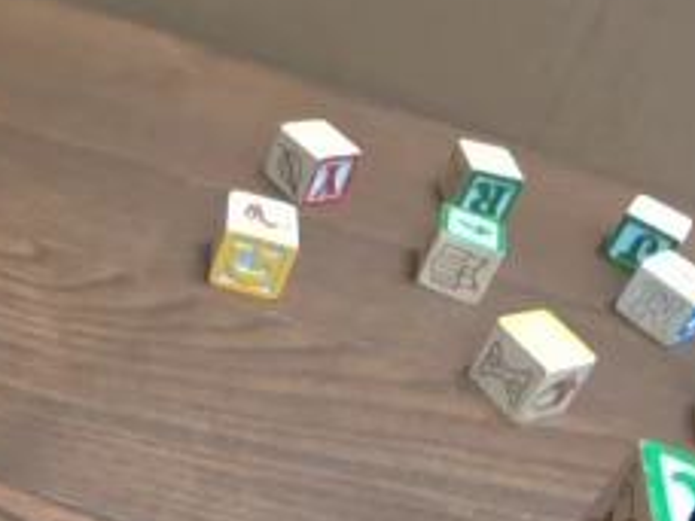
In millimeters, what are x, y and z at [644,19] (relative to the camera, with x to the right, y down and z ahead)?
(170, -142, 606)

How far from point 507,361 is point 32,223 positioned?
0.200m

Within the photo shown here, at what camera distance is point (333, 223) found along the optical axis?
48.9 cm

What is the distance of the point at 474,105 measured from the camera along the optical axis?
0.643m

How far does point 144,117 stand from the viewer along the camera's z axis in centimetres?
51.1

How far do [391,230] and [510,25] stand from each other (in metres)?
0.179

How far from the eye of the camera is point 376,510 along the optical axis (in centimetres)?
34.7

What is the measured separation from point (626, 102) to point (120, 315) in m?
0.382

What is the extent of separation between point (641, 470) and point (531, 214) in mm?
370

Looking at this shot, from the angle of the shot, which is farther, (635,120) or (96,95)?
(635,120)

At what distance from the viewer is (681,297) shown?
1.631 feet

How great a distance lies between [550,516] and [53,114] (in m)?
0.287

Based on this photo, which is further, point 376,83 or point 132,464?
point 376,83

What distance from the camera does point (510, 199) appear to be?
53.0 centimetres

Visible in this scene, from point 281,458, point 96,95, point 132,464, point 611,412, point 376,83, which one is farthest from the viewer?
point 376,83

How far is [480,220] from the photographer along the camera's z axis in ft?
1.552

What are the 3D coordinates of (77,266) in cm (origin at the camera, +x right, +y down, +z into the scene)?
(-10.8, 0.3, 38.9)

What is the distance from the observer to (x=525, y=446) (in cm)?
40.6

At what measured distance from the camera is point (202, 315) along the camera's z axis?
0.397 metres

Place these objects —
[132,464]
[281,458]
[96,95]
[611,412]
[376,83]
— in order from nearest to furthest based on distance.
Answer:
[132,464]
[281,458]
[611,412]
[96,95]
[376,83]

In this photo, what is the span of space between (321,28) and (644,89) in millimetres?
197

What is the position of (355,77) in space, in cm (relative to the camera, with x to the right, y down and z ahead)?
(0.4, -11.7, 63.5)
